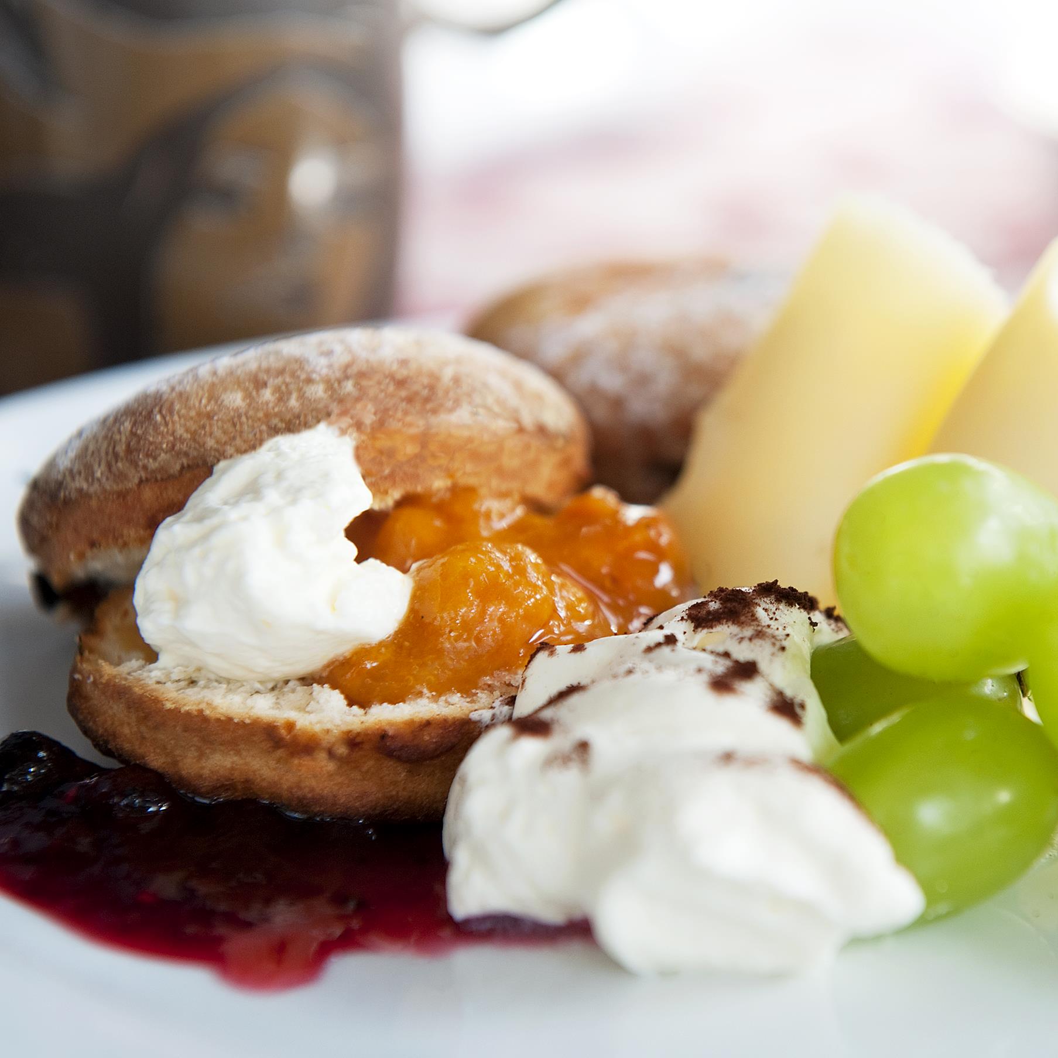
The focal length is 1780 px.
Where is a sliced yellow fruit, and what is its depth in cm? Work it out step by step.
Position in the image: (833, 397)
Opposite edges: (702, 587), (944, 235)
Apparent size = √((944 − 702)² + (587 − 235)²) = 427 px
Physical size ≈ 6.2 cm
Depth = focal length × physical size ÷ apparent size = 1780 × 6.2 ÷ 427 = 25.8 cm
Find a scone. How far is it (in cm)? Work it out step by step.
Position in the image: (417, 530)
Opposite edges: (57, 593), (655, 514)
Apparent size = √((655 − 57)² + (593 − 514)²) = 603 px
Physical size ≈ 7.3 cm
Depth = focal length × physical size ÷ apparent size = 1780 × 7.3 ÷ 603 = 21.5 cm
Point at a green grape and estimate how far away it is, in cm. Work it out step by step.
Position in the image: (883, 687)
Opposite edges: (814, 682), (1019, 693)
Apparent size = √((1019 − 814)² + (693 − 682)²) = 205 px
Physical size ≈ 2.3 cm
Depth = focal length × physical size ÷ apparent size = 1780 × 2.3 ÷ 205 = 20.0 cm
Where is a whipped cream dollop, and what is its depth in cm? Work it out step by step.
Position in the image: (677, 797)
Opposite edges: (457, 776), (872, 822)
Apparent size = √((872 − 457)² + (822 − 776)²) = 418 px
Physical size ≈ 4.2 cm
Depth = focal length × physical size ÷ apparent size = 1780 × 4.2 ÷ 418 = 17.9 cm
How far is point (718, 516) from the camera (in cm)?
26.5
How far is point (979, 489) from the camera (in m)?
0.188
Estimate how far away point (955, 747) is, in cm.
18.3
